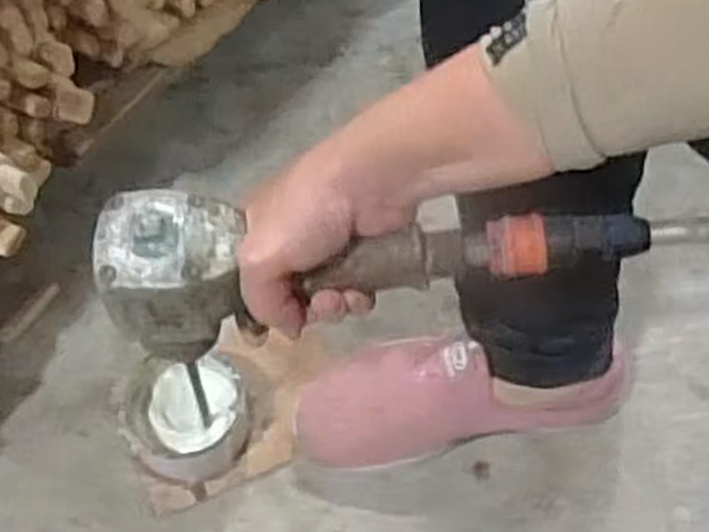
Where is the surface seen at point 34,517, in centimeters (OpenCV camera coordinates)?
(-22.3, 17.6, 64.6)

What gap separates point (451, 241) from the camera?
44.7 cm

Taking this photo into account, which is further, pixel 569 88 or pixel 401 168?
pixel 401 168

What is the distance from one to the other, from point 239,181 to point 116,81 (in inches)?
5.65

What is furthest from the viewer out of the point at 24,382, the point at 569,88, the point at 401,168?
the point at 24,382

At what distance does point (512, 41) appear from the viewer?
0.368m

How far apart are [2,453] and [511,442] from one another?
14.51 inches

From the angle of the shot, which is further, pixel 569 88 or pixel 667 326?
pixel 667 326

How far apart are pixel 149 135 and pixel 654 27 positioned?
54.1 centimetres

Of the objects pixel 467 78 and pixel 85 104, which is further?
pixel 85 104

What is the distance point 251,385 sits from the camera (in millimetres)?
693

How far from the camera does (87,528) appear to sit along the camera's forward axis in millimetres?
644

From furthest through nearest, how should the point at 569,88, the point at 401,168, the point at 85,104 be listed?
the point at 85,104 → the point at 401,168 → the point at 569,88

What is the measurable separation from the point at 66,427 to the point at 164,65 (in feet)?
0.903

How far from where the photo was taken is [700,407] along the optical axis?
2.321 feet

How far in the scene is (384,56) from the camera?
859mm

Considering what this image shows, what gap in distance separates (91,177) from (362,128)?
42.4 centimetres

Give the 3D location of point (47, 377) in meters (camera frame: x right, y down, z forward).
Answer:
(-0.231, 0.084, 0.698)

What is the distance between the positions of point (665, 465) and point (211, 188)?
0.413m

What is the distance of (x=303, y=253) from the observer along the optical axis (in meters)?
0.418

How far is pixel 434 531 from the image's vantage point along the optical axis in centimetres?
65.3

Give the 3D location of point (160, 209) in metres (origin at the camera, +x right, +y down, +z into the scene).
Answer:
(-0.090, -0.026, 0.432)

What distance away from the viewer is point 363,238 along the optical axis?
43.4 cm
